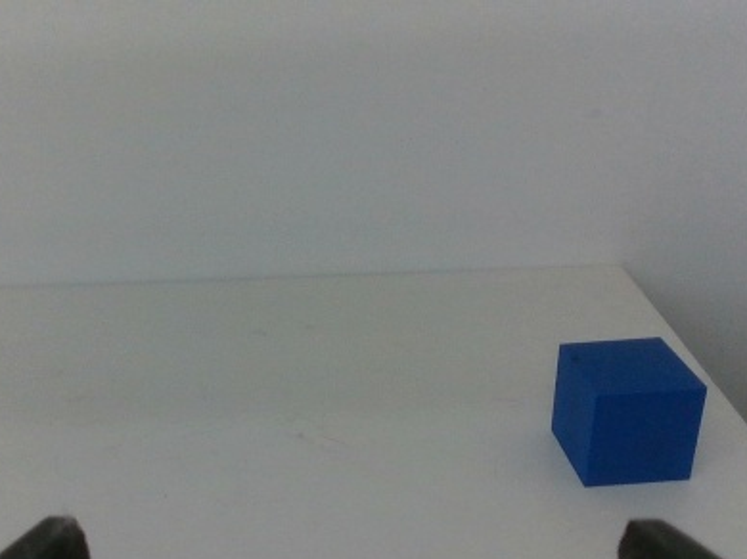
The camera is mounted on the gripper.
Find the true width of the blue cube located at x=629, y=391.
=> 69 millimeters
